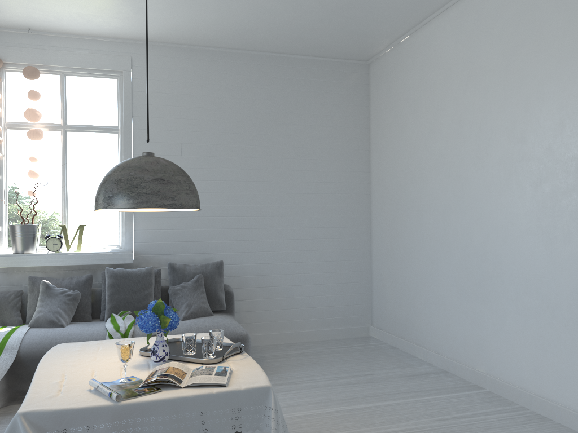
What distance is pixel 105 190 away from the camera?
2.64 meters

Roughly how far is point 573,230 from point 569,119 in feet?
2.65

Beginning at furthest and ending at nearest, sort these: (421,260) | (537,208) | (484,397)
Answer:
1. (421,260)
2. (484,397)
3. (537,208)

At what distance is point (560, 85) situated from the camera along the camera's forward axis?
145 inches

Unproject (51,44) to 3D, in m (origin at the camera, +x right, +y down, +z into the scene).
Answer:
(-2.66, -2.03, 5.61)

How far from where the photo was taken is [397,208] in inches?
237

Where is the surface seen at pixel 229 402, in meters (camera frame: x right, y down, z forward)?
(-0.28, 0.83, 2.34)

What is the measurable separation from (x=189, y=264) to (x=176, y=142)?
1.49 m

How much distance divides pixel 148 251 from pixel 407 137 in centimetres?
331

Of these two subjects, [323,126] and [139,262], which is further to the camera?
[323,126]

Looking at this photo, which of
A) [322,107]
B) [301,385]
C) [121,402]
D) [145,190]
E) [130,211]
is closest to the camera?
[121,402]

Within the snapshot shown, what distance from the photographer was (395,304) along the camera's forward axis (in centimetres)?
611

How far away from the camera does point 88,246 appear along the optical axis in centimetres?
576

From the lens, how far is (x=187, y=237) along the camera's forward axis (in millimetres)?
6035

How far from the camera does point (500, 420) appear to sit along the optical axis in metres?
3.78

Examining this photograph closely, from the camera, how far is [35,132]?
5.40m

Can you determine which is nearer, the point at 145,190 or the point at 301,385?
the point at 145,190

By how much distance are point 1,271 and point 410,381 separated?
445cm

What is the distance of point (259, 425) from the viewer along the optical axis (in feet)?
7.85

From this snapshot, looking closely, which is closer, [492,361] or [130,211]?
[130,211]

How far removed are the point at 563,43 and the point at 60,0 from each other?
4.42 metres

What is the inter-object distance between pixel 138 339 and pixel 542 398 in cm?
308

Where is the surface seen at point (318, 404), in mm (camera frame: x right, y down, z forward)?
(246, 1488, 4157)
